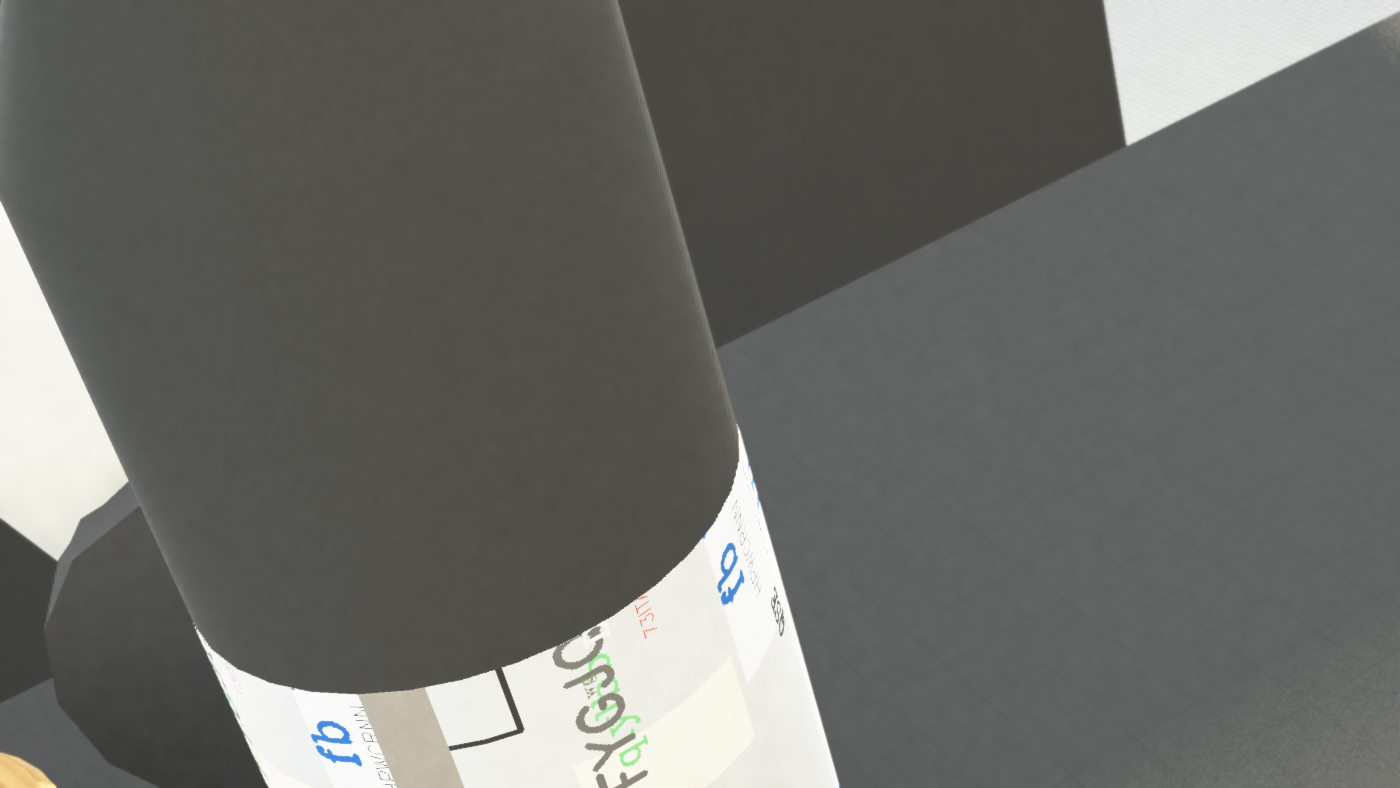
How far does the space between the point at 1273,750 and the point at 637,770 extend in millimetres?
203

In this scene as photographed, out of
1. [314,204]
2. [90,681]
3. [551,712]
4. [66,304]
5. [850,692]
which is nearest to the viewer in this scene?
[314,204]

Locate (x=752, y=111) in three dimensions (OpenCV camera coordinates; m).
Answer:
(0.024, -0.131, 1.063)

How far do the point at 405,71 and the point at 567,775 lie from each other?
10.7cm

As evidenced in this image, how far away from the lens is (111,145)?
11.05 inches

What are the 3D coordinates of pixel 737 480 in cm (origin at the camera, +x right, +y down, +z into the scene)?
(0.6, 1.3, 34.2)

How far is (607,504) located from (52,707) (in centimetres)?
34.1

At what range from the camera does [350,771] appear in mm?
330

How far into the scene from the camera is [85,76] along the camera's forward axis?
28.1 centimetres

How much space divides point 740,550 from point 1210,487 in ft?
0.838

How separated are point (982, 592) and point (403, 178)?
303mm

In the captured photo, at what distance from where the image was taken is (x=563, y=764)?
0.327 metres

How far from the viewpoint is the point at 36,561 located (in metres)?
0.984

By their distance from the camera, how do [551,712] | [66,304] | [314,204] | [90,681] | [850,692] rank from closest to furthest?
[314,204] → [66,304] → [551,712] → [90,681] → [850,692]

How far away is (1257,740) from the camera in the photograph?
0.491 meters

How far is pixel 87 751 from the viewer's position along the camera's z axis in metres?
0.588

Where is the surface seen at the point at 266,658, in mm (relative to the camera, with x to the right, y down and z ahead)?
(-61, 37, 323)

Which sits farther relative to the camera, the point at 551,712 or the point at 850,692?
the point at 850,692

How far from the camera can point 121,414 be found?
30.8 centimetres

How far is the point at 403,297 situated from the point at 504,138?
23 millimetres

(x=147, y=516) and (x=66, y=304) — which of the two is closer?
(x=66, y=304)

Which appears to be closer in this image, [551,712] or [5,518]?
[551,712]

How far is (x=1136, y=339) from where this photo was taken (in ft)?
2.066
